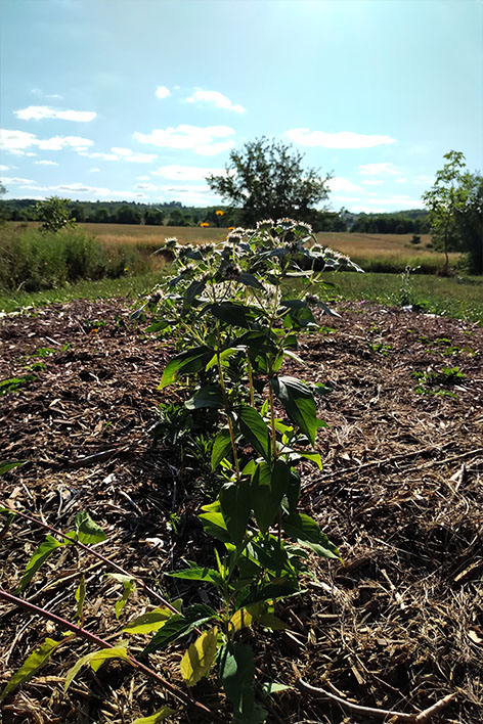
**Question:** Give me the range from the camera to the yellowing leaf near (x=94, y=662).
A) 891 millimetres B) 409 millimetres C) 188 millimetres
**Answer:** B)

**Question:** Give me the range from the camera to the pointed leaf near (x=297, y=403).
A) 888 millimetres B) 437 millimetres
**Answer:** B)

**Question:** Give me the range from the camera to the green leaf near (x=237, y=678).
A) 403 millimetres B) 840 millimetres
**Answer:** A)

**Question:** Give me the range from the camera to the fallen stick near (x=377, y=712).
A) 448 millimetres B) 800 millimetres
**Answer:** A)

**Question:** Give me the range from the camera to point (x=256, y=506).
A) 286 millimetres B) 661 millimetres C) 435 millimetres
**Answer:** C)

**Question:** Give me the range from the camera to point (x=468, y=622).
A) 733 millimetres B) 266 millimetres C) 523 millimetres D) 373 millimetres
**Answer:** C)

